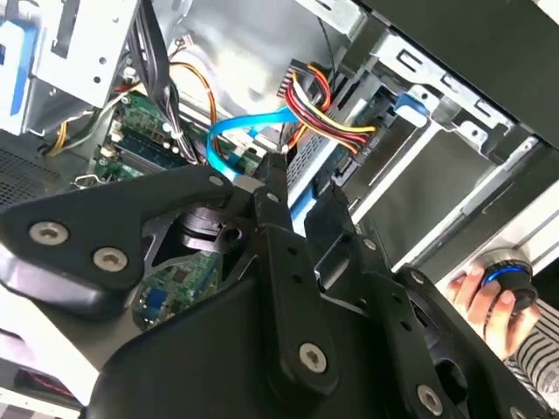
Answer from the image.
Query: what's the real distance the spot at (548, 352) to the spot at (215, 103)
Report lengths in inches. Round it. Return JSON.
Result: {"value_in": 29}
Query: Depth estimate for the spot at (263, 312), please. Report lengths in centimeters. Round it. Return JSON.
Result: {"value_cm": 7}
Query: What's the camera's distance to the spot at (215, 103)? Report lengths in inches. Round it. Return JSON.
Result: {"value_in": 13}
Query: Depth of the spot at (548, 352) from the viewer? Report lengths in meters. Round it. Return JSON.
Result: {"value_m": 0.62}
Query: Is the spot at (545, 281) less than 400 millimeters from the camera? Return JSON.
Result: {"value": false}
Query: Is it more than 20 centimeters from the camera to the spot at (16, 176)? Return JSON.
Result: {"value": true}
